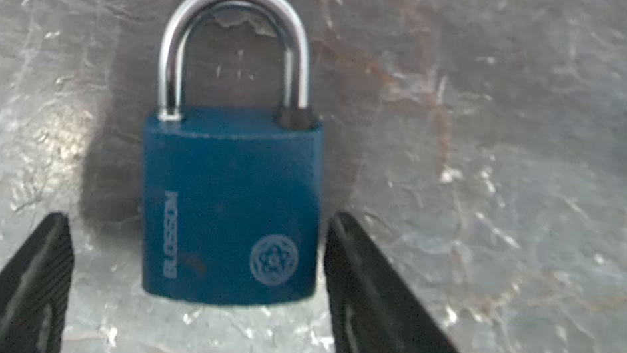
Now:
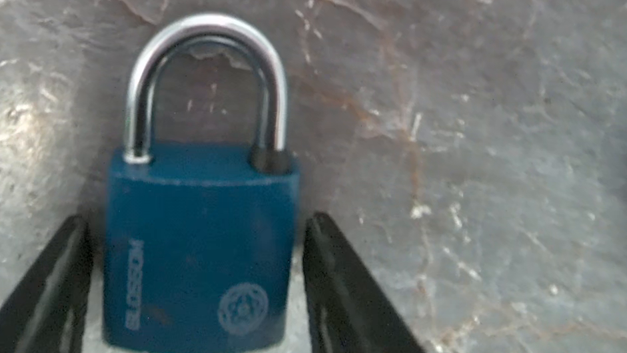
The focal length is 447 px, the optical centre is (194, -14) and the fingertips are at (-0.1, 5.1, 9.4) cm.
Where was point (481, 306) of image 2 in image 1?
[520, 275]
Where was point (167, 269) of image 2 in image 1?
[200, 219]
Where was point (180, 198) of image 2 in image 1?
[210, 151]
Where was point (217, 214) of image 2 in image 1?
[245, 167]
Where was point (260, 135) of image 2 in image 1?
[285, 96]
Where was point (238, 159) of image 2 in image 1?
[264, 118]
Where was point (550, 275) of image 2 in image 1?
[594, 243]
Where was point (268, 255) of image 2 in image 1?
[296, 208]
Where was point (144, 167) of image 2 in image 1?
[176, 123]
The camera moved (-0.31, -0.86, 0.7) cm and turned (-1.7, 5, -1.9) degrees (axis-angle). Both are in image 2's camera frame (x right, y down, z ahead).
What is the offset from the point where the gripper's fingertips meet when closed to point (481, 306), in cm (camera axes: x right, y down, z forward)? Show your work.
Same point in image 1: (520, 275)
Lens distortion: small
Without the rotation = (520, 275) rotated by (1.7, -5, 1.9) degrees = (450, 251)
Disparity in y = 251 - 306 = -55 px
Pixels from centre = 251 - (-14) = 265 px
Depth = (focal length * move down - pixels from centre * move ahead) / disparity = (447 * (-0.86) - 265 * 0.7) / (-55) = (-384.42 - 185.5) / (-55) = -569.92 / (-55) = 10.4 cm
Right of the camera: about 6.7 cm
Down from the camera: about 7.0 cm
Offset = (right, down, depth) - fingertips = (6.7, 7.0, 10.4) - (-0.1, 5.1, 9.4) = (6.8, 1.9, 1.0) cm
Between the fingers? no
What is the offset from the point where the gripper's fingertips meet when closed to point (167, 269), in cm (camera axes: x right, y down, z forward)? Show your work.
Same point in image 1: (200, 219)
Lens distortion: small
Without the rotation = (200, 219) rotated by (1.7, -5, 1.9) degrees = (154, 203)
Disparity in y = 203 - 269 = -66 px
Pixels from centre = 203 - (-14) = 217 px
Depth = (focal length * move down - pixels from centre * move ahead) / disparity = (447 * (-0.86) - 217 * 0.7) / (-66) = (-384.42 - 151.9) / (-66) = -536.32 / (-66) = 8.1 cm
Right of the camera: about -0.5 cm
Down from the camera: about 4.8 cm
Offset = (right, down, depth) - fingertips = (-0.5, 4.8, 8.1) - (-0.1, 5.1, 9.4) = (-0.4, -0.3, -1.3) cm
Between the fingers? yes
